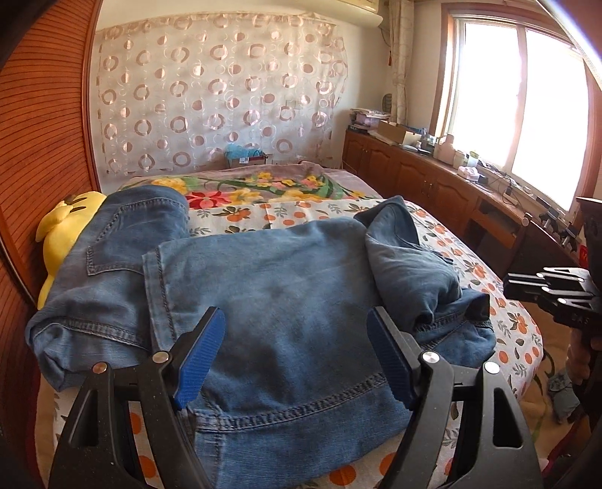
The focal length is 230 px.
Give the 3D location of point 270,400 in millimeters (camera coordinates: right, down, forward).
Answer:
(-17, 99, 133)

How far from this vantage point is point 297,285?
210mm

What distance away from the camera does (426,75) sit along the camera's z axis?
1.254m

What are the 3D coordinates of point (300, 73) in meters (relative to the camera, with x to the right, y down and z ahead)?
(0.036, -1.486, 1.494)

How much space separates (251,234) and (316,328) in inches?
4.71

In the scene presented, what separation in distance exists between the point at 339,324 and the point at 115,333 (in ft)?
0.586

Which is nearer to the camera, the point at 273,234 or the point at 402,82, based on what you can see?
the point at 273,234

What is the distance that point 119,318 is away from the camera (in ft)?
0.440

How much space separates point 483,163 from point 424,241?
1.396 metres

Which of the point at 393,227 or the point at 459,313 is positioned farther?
the point at 393,227

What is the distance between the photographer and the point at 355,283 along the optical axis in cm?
22.2

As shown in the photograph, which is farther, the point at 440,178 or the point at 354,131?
the point at 354,131

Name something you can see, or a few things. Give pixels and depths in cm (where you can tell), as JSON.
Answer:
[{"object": "cluttered wooden cabinet", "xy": [433, 177], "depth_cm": 124.7}, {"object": "floral blanket", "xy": [263, 188], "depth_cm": 106.7}, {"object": "yellow plush toy", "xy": [64, 233]}]

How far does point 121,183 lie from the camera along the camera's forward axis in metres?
1.484

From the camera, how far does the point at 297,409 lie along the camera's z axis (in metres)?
0.128

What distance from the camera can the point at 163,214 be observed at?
0.812 feet

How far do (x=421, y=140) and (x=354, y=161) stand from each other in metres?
0.658

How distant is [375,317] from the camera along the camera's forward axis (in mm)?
101
